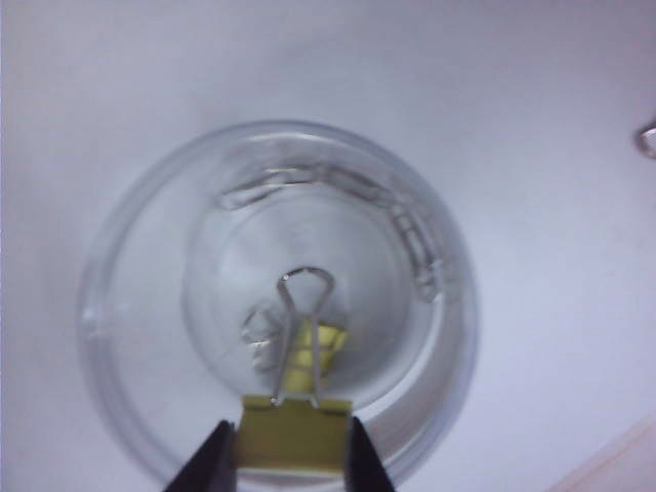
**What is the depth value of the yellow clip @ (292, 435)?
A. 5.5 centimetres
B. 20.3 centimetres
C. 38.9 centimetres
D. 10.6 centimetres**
D. 10.6 centimetres

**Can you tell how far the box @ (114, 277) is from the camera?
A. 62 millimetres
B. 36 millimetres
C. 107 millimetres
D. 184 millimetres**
D. 184 millimetres

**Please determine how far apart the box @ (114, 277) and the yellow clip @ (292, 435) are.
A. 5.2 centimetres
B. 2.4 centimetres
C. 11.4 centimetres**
C. 11.4 centimetres

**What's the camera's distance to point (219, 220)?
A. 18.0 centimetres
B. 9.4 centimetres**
A. 18.0 centimetres

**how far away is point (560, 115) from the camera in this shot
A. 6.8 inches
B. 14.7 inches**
A. 6.8 inches

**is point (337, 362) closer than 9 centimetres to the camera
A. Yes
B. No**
B. No

